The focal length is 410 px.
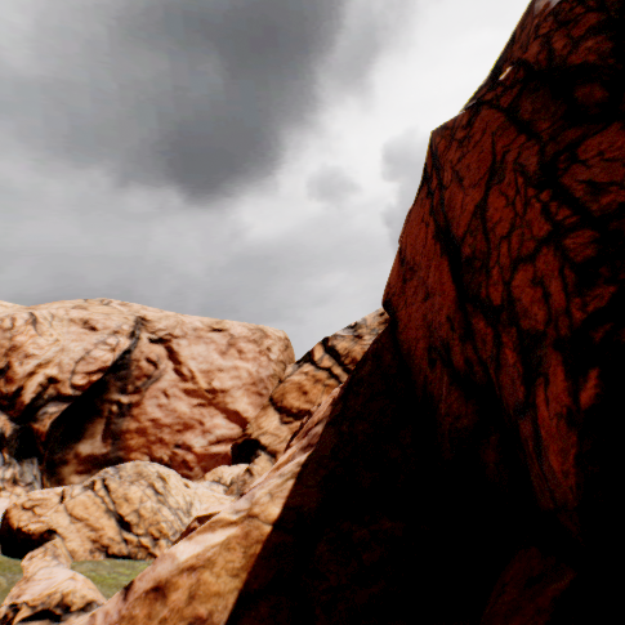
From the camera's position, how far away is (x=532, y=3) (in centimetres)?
991

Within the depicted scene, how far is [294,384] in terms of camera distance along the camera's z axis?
4009cm

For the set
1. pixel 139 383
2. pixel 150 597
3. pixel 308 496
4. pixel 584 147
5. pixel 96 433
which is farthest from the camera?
pixel 139 383

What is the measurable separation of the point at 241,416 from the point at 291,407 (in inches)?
187

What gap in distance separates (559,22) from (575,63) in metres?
1.55

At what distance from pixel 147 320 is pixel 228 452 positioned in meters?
14.6

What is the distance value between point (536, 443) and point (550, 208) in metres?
3.57

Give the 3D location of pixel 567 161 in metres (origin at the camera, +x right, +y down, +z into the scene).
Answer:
(4.23, -2.49, 6.37)

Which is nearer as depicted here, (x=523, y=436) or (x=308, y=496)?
(x=523, y=436)

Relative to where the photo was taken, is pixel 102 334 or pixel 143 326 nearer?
pixel 102 334

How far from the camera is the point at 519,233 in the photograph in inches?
271

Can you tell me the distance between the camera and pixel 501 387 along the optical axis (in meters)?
7.04

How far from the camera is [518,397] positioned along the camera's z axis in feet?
21.2

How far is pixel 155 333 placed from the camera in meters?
40.0

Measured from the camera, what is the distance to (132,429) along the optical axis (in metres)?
35.9

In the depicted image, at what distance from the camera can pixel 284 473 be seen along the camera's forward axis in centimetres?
1064

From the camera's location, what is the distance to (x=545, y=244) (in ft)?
19.6

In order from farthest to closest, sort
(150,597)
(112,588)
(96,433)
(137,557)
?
(96,433) → (137,557) → (112,588) → (150,597)

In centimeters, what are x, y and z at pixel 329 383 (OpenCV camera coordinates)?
(170, 636, 3772)

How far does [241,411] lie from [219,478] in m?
8.62

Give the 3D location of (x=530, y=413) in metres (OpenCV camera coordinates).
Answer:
(3.33, 1.52, 6.07)

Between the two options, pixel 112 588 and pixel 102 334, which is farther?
pixel 102 334

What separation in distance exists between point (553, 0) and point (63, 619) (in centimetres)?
2338
